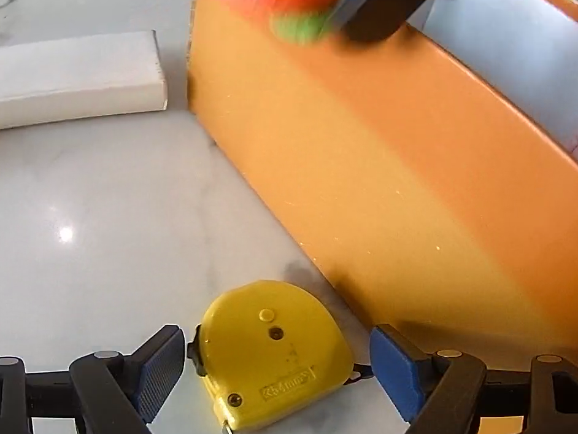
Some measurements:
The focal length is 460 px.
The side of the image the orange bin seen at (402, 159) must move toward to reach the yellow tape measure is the left.
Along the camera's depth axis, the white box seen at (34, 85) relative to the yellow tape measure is farther.
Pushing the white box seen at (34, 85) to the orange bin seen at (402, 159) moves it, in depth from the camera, closer
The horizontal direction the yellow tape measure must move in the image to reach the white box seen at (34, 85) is left.
